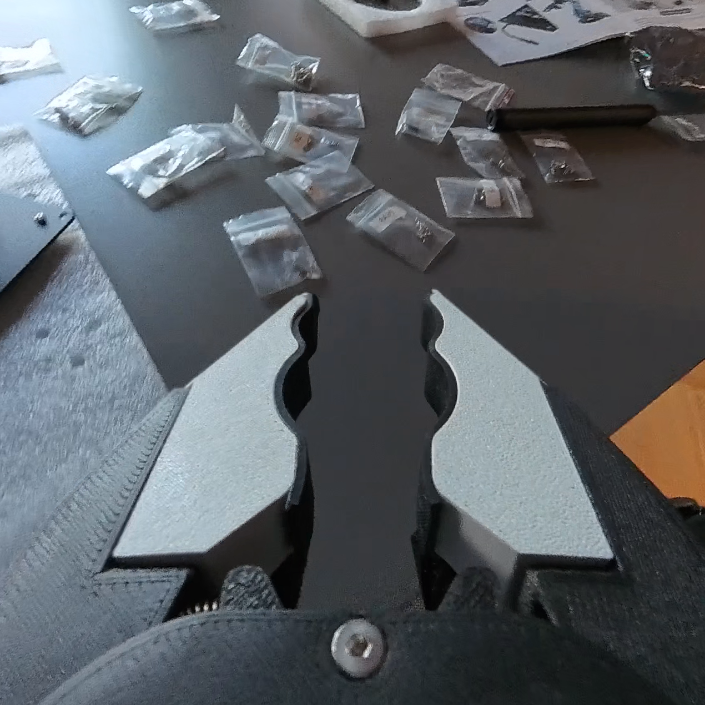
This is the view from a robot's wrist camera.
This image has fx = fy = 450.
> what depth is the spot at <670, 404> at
It's about 1.428 m away.
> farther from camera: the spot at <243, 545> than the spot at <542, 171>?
No
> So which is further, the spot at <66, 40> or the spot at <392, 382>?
The spot at <66, 40> sits farther back.
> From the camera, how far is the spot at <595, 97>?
Its depth is about 0.393 m.
